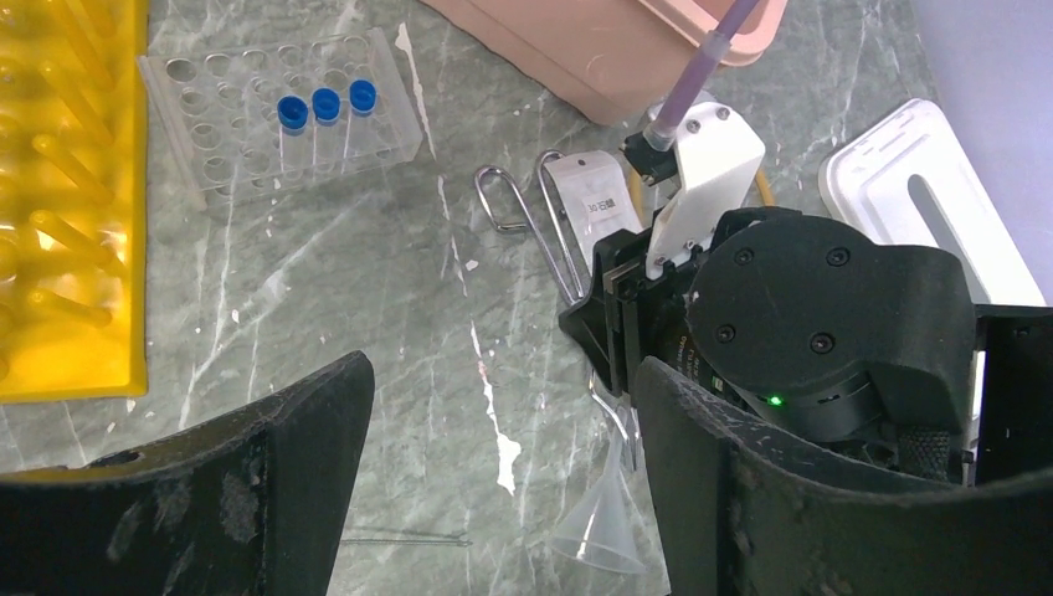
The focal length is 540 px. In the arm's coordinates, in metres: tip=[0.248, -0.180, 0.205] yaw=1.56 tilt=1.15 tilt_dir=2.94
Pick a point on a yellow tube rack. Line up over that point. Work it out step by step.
Yellow tube rack: pixel (71, 40)
Spot straight below the gripper: (390, 394)
Offset right in the image ≈ -0.177 m
Offset up in the image ≈ 0.173 m
Image right, in the arm's axes = (cos(yaw), sin(yaw)) = (cos(1.56), sin(1.56)) = (0.011, 1.000)
Image up, in the arm's axes = (-sin(yaw), cos(yaw)) = (-1.000, 0.011)
Move = offset right · image right + offset up · image up = -0.177 · (0.011, 1.000) + 0.173 · (-1.000, 0.011) = (-0.175, -0.175) m
Goal = tip + move = (0.248, -0.180) + (-0.175, -0.175) = (0.073, -0.355) m
Distance to move = √((-0.175)² + (-0.175)²) = 0.247 m
Lined up already (within 0.02 m)? 0.247 ≥ 0.02, so no
